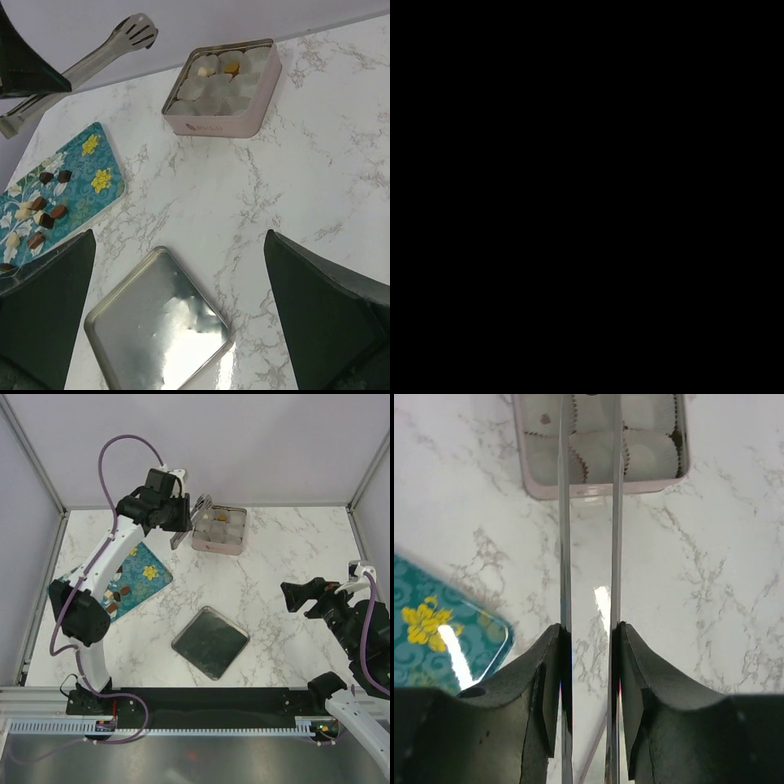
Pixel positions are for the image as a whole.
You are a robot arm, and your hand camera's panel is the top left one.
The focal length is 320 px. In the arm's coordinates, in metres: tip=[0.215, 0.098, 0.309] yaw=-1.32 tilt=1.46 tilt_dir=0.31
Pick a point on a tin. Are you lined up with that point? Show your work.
Tin: pixel (220, 128)
Spot straight below the gripper: (295, 336)
Error right in the picture ≈ -0.055 m
Error up in the picture ≈ 0.337 m
Picture right, in the arm's axes = (cos(yaw), sin(yaw)) = (cos(-1.32), sin(-1.32)) = (0.248, -0.969)
Picture up, in the arm's axes = (-sin(yaw), cos(yaw)) = (0.969, 0.248)
Move = error right * picture right + error up * picture up = -0.055 * (0.248, -0.969) + 0.337 * (0.969, 0.248) = (0.313, 0.137) m
Target = tip + move = (0.215, 0.098) + (0.313, 0.137) = (0.528, 0.235) m
Distance to move = sqrt(0.313^2 + 0.137^2) = 0.342 m
Lined up (within 0.02 m)? 0.342 >= 0.02, so no
